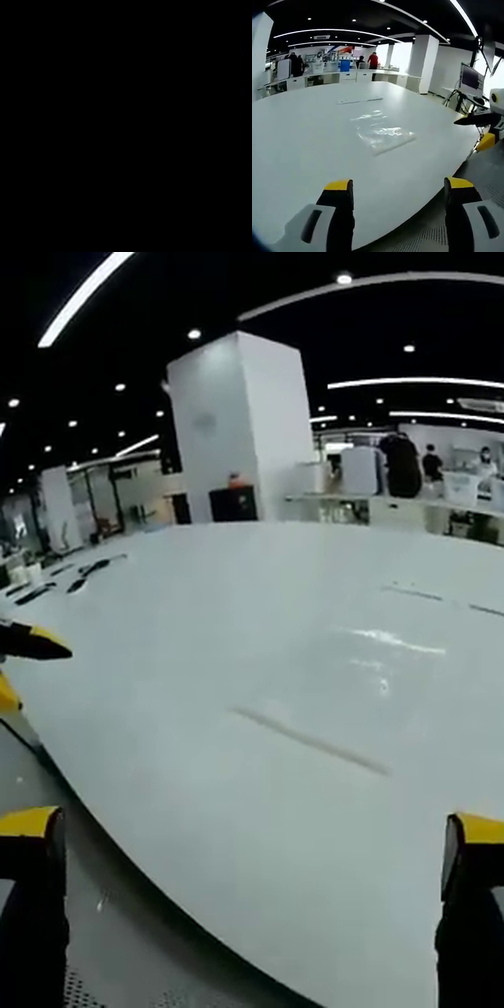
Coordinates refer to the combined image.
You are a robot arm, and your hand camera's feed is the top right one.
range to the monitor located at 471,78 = 664 mm.
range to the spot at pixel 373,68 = 4245 mm.
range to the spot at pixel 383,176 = 242 mm.
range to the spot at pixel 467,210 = 40 mm.
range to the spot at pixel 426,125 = 472 mm.
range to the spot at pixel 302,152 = 271 mm.
